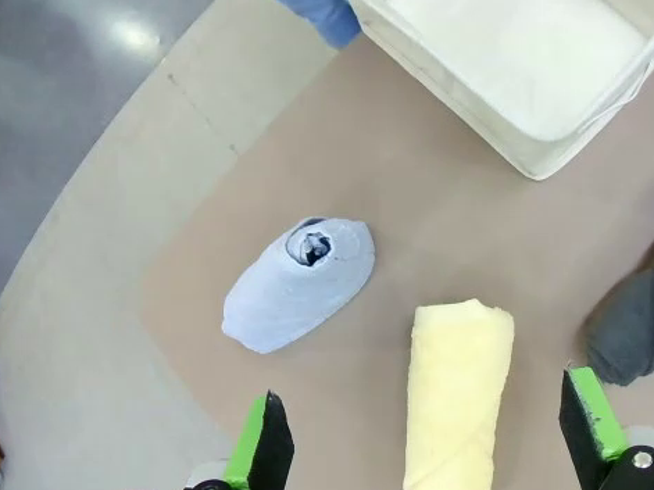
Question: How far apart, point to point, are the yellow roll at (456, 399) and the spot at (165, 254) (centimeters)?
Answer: Straight line: 39.3 cm.

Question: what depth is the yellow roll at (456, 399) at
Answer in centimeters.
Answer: The yellow roll at (456, 399) sits about 41.9 cm away.

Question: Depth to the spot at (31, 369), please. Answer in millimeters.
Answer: The camera is 1936 mm from the spot at (31, 369).

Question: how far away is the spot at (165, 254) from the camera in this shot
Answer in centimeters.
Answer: Roughly 61.6 cm from the viewpoint.

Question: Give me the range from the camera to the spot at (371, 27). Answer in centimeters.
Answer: 51.0 cm from the camera.

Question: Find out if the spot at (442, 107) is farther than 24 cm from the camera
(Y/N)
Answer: Y

